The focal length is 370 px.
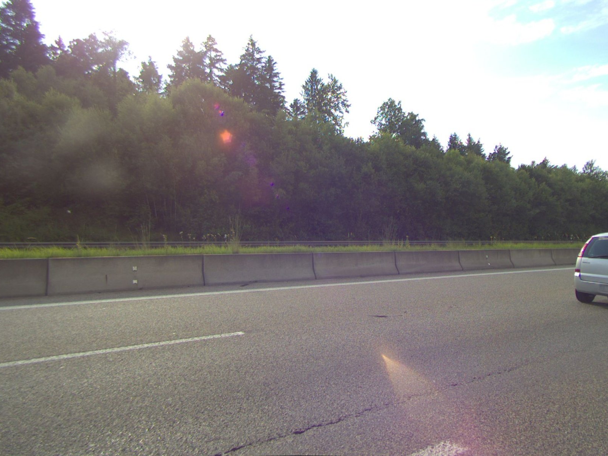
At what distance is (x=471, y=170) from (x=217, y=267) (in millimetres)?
47096

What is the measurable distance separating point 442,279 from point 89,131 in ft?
88.5

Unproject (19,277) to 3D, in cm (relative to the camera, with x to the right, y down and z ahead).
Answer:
(-624, 104, 821)

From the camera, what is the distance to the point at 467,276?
12.4 metres

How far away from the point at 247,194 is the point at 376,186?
14.7 m

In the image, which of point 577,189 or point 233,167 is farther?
point 577,189

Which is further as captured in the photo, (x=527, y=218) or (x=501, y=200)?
(x=527, y=218)

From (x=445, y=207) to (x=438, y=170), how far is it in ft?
15.2

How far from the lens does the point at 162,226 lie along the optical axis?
31.4m

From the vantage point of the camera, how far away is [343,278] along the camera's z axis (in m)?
11.4

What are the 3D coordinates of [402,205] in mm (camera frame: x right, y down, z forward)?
(11235, -2494, 42638)

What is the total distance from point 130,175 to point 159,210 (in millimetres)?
5887

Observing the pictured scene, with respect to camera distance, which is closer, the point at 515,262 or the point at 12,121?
the point at 515,262

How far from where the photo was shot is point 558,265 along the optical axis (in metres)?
7.83

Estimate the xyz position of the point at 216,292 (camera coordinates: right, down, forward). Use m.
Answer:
(-2.06, 1.45, 8.73)

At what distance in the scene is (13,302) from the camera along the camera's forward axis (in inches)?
287

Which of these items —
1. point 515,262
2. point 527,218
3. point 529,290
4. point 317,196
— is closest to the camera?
point 529,290

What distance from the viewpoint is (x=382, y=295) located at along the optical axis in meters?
8.54

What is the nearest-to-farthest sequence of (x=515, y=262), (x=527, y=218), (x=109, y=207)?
(x=515, y=262) < (x=109, y=207) < (x=527, y=218)

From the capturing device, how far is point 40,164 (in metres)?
29.3

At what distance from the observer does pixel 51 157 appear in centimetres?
3133

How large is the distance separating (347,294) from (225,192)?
1035 inches

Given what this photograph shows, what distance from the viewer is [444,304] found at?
24.9 feet
